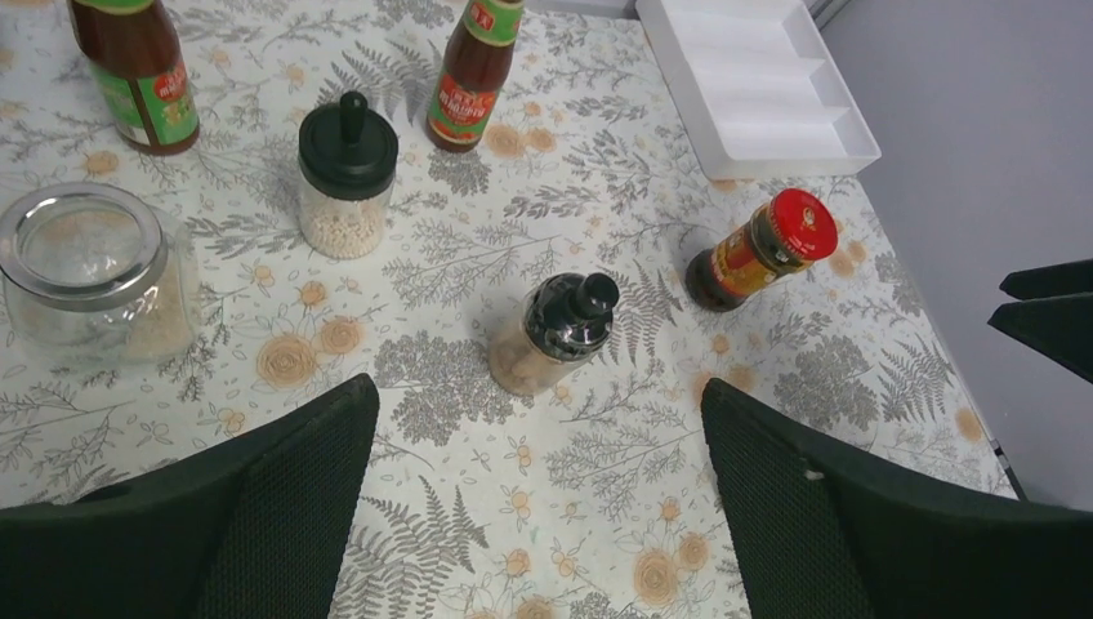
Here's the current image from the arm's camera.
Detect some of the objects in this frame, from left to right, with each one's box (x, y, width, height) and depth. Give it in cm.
clear glass jar: [0, 183, 201, 186]; 27.8 cm
brown sauce bottle: [68, 0, 132, 155]; 32.5 cm
glass shaker bottle: [299, 92, 99, 167]; 34.9 cm
clear glass jar: [299, 173, 95, 86]; 39.5 cm
brown sauce bottle: [425, 0, 100, 152]; 41.6 cm
clear glass jar: [487, 315, 103, 82]; 40.6 cm
glass shaker bottle: [488, 273, 132, 123]; 35.7 cm
white plastic tray: [637, 0, 243, 179]; 73.0 cm
jar with red lid: [686, 188, 152, 124]; 44.1 cm

